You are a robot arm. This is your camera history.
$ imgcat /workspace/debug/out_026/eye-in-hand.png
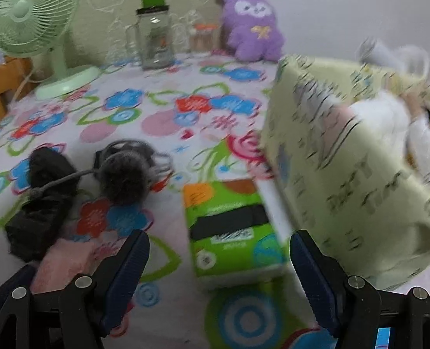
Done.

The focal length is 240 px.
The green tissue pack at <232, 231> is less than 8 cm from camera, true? No
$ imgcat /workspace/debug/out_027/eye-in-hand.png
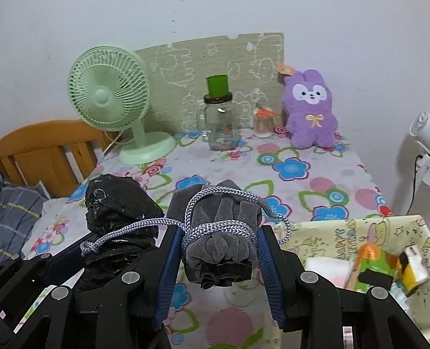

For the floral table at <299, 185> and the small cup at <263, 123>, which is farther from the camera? The small cup
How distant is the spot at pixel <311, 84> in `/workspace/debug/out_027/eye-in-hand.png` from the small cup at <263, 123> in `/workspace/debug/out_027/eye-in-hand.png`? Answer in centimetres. About 16.9 cm
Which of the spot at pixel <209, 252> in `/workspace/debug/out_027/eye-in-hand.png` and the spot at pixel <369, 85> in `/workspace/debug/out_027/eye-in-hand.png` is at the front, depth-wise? The spot at pixel <209, 252> in `/workspace/debug/out_027/eye-in-hand.png`
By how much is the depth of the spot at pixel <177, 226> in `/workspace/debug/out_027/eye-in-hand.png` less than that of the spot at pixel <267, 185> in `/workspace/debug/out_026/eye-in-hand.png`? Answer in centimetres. 8.5 cm
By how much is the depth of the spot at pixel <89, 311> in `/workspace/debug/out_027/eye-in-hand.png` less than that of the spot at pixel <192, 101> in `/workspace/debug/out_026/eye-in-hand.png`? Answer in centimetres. 26.7 cm
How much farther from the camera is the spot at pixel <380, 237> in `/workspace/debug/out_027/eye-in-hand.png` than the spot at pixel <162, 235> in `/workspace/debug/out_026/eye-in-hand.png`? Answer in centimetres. 6.3 cm
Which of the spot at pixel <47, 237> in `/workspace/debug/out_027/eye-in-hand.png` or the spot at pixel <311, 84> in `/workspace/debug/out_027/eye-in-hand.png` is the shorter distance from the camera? The spot at pixel <47, 237> in `/workspace/debug/out_027/eye-in-hand.png`
